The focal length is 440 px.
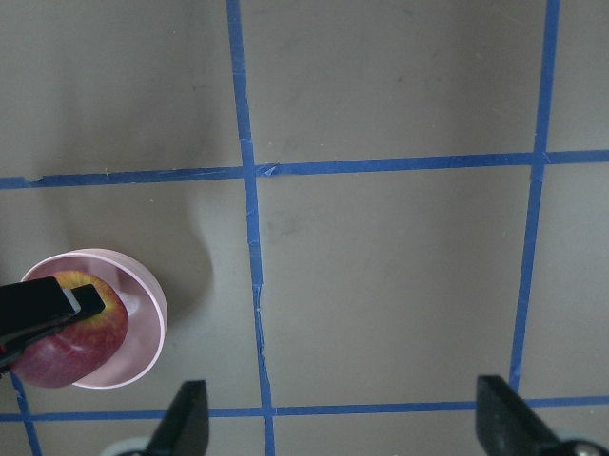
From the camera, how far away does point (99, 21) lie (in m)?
0.333

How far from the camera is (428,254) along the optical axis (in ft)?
1.260

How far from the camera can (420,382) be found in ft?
1.391

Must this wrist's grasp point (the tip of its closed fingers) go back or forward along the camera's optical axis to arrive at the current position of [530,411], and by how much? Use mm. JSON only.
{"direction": "back", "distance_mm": 40}

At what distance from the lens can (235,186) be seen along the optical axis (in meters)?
0.370

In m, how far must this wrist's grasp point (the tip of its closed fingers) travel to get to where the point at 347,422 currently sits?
0.313

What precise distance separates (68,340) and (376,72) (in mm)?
297

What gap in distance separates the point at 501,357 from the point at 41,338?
0.382 metres

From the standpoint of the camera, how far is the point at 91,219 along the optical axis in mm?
380

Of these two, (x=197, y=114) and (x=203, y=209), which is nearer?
(x=197, y=114)

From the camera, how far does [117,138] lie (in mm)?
359

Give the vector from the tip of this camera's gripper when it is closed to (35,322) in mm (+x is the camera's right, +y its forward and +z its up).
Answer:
(-174, 101, 2)

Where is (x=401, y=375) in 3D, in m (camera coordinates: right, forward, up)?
(0.087, 0.422, -0.145)

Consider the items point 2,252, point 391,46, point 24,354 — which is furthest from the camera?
point 2,252

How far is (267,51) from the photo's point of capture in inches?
13.31

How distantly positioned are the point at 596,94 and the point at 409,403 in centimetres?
31.8

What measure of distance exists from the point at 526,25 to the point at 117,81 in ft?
1.041

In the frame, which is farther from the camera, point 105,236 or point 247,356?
point 247,356

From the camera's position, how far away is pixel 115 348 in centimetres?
34.6

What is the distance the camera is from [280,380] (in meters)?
0.426

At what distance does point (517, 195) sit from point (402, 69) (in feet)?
0.468

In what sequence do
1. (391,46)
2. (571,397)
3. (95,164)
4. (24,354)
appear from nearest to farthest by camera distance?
(24,354)
(391,46)
(95,164)
(571,397)

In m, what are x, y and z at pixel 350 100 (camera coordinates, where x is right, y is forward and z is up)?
(0.032, 0.348, 0.099)

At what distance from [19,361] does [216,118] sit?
0.720 ft

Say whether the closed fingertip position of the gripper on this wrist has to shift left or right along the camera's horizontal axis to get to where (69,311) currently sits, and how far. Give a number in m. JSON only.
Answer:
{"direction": "left", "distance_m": 0.166}

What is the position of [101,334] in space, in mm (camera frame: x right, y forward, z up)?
(-155, 327, -82)

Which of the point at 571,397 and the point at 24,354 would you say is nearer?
the point at 24,354
